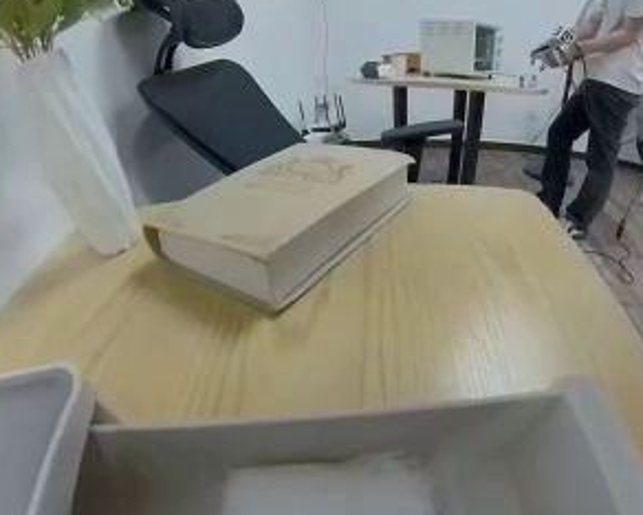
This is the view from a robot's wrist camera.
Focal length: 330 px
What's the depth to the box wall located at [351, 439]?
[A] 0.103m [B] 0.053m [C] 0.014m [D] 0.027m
A
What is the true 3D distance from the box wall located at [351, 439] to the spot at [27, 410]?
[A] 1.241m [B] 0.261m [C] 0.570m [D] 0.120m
D
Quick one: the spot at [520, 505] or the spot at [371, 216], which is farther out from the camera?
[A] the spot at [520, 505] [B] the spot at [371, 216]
B
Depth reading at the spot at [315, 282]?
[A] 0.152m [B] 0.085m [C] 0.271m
C
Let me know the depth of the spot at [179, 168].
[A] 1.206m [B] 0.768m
B
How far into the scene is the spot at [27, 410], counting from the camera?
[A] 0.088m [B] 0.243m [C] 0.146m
A
